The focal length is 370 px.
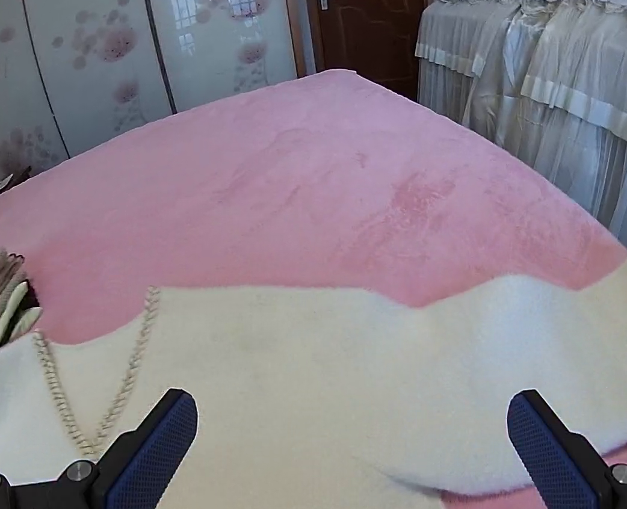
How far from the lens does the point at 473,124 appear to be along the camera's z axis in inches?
49.75

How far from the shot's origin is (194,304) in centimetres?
37.0

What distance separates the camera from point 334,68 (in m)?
2.48

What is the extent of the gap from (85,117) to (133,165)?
1299mm

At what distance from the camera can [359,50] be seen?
2.43 meters

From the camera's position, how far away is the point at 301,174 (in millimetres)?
613

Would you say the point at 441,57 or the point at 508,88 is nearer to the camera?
the point at 508,88

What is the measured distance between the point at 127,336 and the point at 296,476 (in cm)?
24.7

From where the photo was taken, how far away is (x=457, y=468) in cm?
20.6

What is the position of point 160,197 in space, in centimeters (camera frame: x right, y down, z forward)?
(-29.6, -11.5, 67.0)

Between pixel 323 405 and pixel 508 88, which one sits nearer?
pixel 323 405

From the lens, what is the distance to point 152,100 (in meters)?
1.79

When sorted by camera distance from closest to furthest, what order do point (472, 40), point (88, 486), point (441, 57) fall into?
point (88, 486) → point (472, 40) → point (441, 57)

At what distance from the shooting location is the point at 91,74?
158.9 centimetres

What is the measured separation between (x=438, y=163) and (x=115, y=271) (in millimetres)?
525

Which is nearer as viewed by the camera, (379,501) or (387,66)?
(379,501)

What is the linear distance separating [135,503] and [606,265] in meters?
0.46

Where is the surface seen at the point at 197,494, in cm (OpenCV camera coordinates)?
(-9.0, 17.3, 22.1)

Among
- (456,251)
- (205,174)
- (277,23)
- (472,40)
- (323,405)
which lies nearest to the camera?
(323,405)

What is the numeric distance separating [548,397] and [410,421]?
0.384 ft

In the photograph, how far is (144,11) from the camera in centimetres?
148.1

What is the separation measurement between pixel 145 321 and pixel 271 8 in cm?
188.3

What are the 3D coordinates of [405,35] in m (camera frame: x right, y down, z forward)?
(0.651, -1.688, 2.409)
